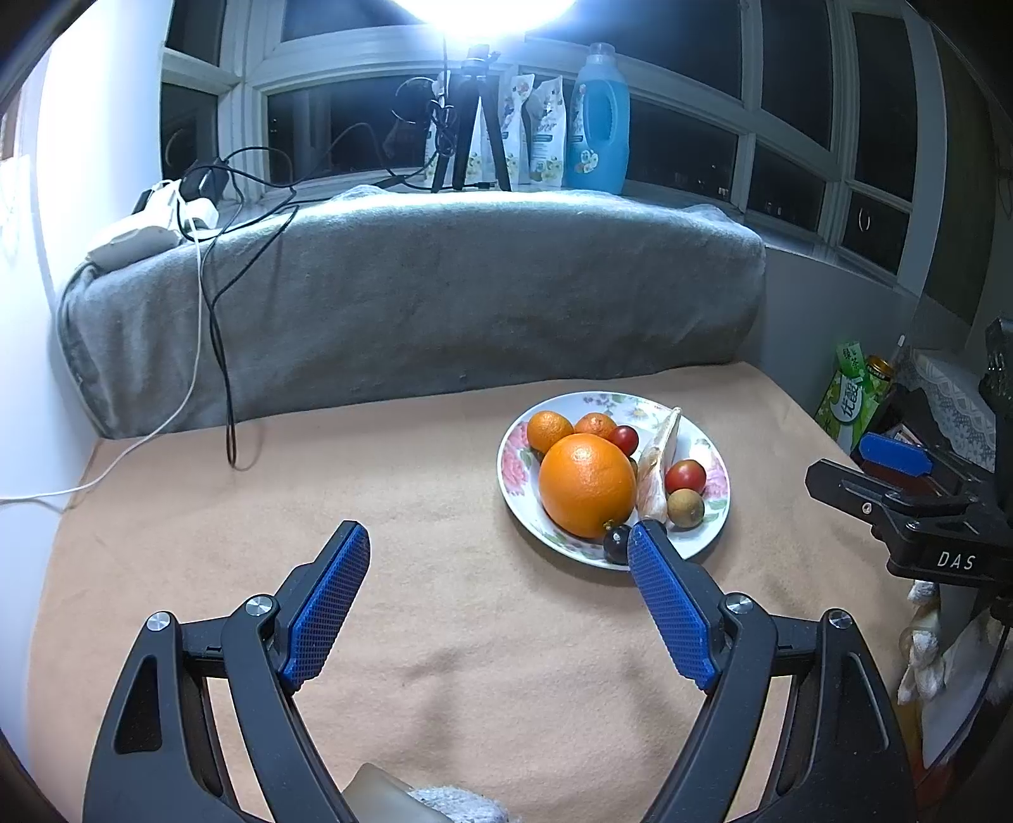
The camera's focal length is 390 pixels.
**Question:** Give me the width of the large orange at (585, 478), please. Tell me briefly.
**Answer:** I'd estimate 6.5 centimetres.

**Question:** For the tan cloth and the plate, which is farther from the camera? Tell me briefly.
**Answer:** That's the plate.

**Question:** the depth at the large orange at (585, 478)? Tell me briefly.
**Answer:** It's about 22.8 centimetres away.

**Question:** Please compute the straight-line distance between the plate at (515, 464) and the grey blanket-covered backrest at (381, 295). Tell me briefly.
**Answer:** Just about 18.1 centimetres.

